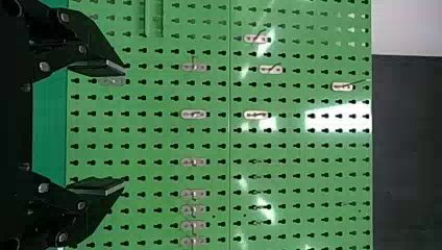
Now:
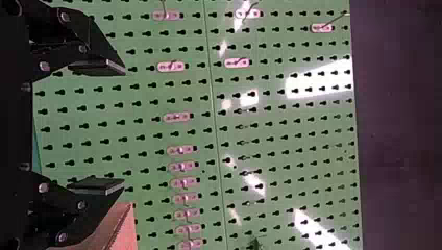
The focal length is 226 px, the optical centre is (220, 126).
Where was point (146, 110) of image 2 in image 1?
[167, 154]
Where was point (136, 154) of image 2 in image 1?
[152, 195]
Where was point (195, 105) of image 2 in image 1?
[213, 153]
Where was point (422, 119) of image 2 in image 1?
out of view
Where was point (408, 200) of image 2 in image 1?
out of view
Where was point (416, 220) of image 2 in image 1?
out of view
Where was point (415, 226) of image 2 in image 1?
out of view
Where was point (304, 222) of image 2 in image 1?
out of view
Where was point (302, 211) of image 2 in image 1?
out of view
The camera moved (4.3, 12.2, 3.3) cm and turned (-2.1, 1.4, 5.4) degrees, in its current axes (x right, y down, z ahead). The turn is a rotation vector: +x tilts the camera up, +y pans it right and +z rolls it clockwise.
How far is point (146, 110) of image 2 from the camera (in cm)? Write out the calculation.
In image 1: (167, 154)
Lens distortion: small
Without the rotation = (167, 154) rotated by (2.1, -1.4, -5.4) degrees = (164, 151)
Shift in y = 151 − 110 = 41 px
Pixels from centre = 151 − 126 = 25 px
Depth = (focal length × move down − pixels from centre × move ahead) / shift = (226 × 12.2 − 25 × 3.3) / 41 = (2757.2 − 82.5) / 41 = 2674.7 / 41 = 65.2 cm
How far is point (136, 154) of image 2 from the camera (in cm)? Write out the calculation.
In image 1: (152, 195)
Lens distortion: small
Without the rotation = (152, 195) rotated by (2.1, -1.4, -5.4) degrees = (153, 193)
Shift in y = 193 − 154 = 39 px
Pixels from centre = 193 − 126 = 67 px
Depth = (focal length × move down − pixels from centre × move ahead) / shift = (226 × 12.2 − 67 × 3.3) / 39 = (2757.2 − 221.1) / 39 = 2536.1 / 39 = 65.0 cm
